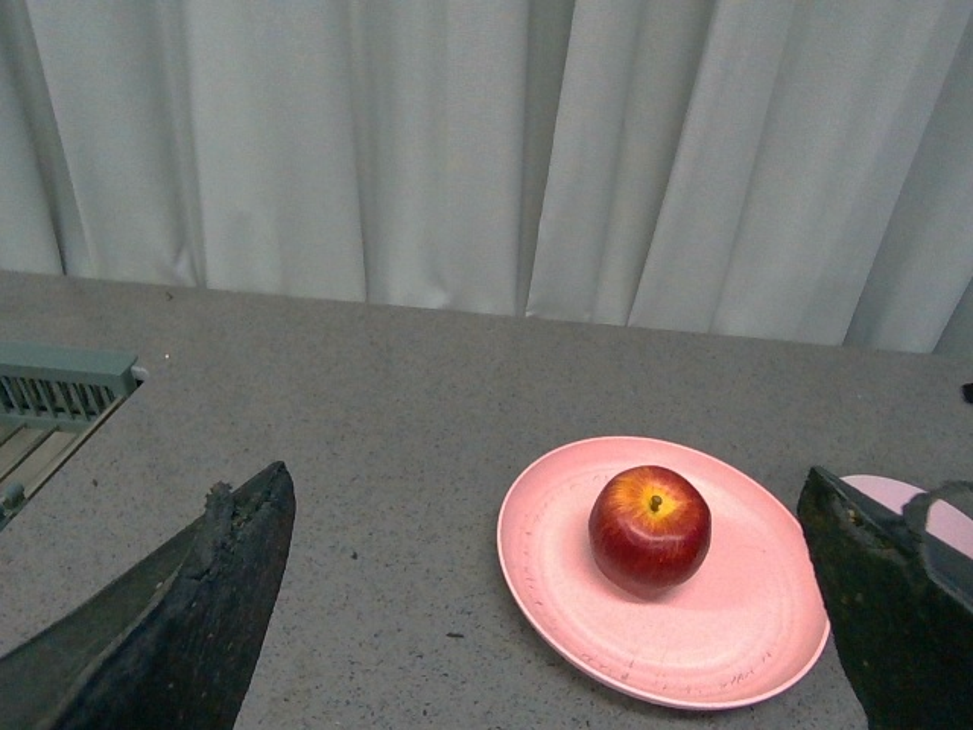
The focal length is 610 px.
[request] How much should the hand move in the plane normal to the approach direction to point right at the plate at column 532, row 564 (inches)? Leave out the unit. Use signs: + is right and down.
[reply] 1, 10
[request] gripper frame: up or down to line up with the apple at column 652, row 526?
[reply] down
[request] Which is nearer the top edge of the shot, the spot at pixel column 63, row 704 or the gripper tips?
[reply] the gripper tips
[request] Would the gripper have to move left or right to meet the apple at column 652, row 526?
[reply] right
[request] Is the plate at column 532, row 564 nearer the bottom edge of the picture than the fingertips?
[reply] yes
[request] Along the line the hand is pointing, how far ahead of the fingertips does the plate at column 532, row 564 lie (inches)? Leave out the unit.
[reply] 9
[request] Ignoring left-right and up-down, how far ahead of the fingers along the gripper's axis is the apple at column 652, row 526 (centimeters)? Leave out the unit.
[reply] 20
